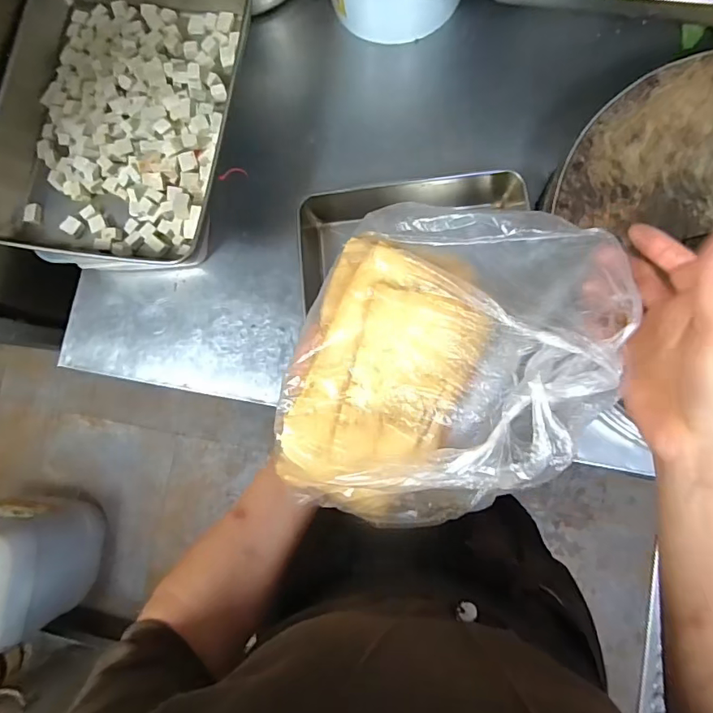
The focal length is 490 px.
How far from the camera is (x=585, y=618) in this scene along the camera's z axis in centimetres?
60.7

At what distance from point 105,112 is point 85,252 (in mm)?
160

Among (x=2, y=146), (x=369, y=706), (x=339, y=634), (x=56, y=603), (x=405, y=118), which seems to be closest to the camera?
(x=369, y=706)

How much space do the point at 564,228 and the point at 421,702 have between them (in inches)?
11.92

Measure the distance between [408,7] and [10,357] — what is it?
1.392m

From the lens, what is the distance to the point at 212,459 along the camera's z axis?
1340 millimetres

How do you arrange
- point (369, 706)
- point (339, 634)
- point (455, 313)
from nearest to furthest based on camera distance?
point (369, 706) < point (339, 634) < point (455, 313)

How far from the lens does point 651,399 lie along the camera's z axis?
32.6 centimetres

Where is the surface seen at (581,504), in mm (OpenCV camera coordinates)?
(552, 362, 1260)

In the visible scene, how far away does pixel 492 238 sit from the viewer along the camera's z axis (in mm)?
352

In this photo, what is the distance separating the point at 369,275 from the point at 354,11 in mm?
484

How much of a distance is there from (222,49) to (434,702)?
0.643 m

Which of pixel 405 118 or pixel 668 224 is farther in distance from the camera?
pixel 405 118

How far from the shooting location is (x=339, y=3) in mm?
628

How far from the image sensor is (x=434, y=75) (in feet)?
2.168

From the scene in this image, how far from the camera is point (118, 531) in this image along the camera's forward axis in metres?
1.295

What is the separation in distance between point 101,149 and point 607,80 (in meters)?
0.627

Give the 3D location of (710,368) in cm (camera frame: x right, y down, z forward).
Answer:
(20.0, 0.6, 28.9)

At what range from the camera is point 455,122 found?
2.128ft

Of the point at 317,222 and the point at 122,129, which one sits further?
the point at 317,222

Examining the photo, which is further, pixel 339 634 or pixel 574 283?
pixel 574 283

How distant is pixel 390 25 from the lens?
64.4cm

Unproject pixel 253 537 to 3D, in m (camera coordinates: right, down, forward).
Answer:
(-0.084, 0.145, 0.400)
